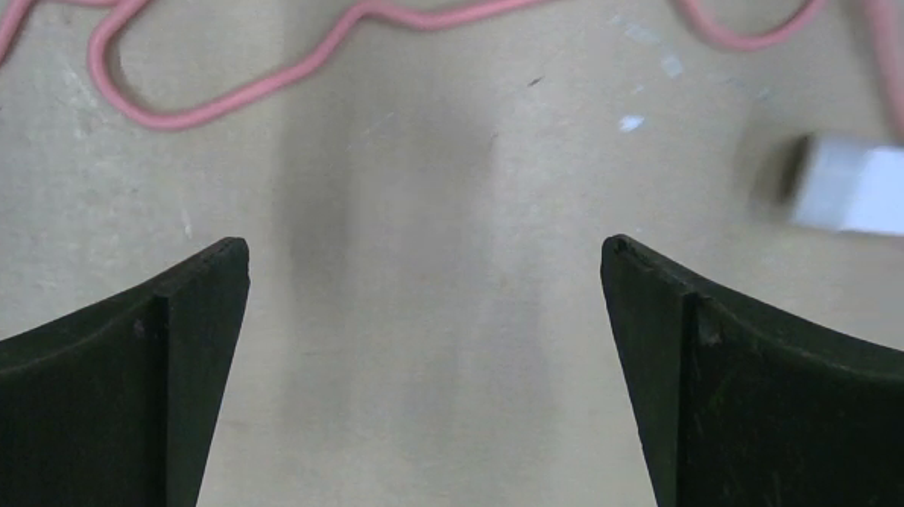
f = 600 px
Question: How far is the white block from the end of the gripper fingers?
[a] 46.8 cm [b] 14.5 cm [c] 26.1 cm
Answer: b

